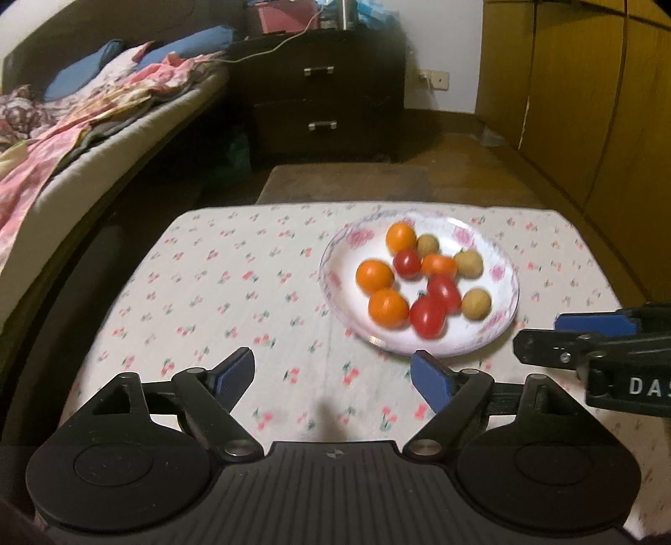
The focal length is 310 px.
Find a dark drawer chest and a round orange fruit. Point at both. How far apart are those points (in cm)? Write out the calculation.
Dark drawer chest: at (325, 97), depth ≈ 89.4 cm
Round orange fruit: at (373, 273), depth ≈ 27.4 cm
Difference across the image ≈ 60.0 cm
Depth difference = 89.4 - 27.4 = 62.0 cm
Distance = sqrt(difference across the image^2 + depth difference^2) = sqrt(60.0^2 + 62.0^2) = 86.3 cm
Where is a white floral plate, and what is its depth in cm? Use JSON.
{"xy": [357, 243], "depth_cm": 32.4}
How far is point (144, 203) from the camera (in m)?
0.425
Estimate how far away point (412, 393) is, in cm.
22.7
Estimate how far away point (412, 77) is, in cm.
115.9
